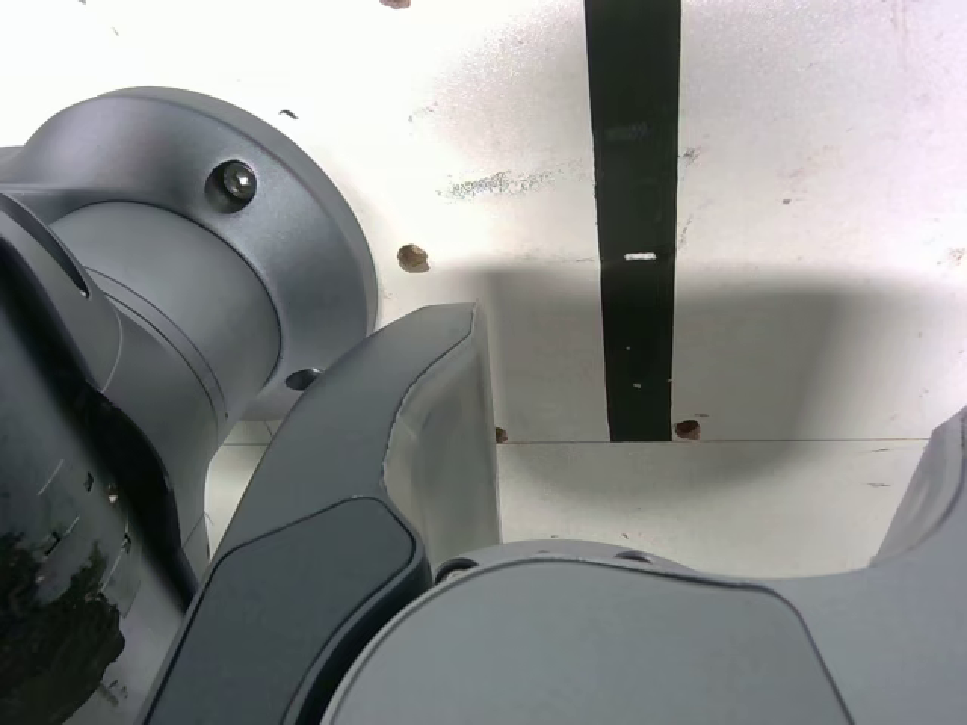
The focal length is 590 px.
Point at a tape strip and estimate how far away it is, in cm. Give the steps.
Pixel: (632, 228)
Edge pixels: (597, 221), (676, 221)
Apparent span = 676 - 597 = 79 px
Actual span ≈ 2.0 cm
Depth = focal length · actual span / apparent span = 590 · 2.0 / 79 = 14.9 cm
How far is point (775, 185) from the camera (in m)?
0.142
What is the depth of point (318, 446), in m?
0.084
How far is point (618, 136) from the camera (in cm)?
14.1
